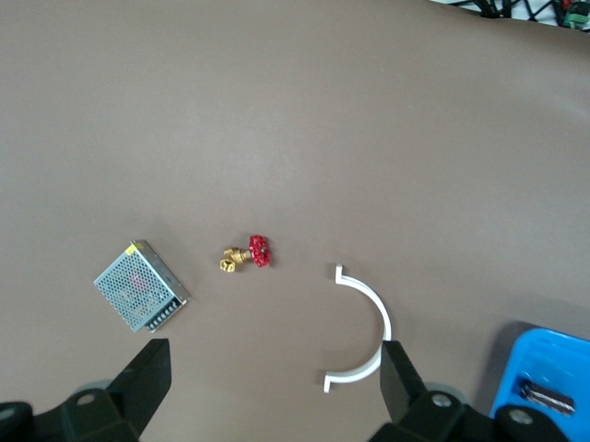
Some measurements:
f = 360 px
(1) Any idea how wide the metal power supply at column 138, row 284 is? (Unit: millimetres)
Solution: about 110 mm
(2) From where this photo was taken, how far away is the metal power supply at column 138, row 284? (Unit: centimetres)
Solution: about 58.0 cm
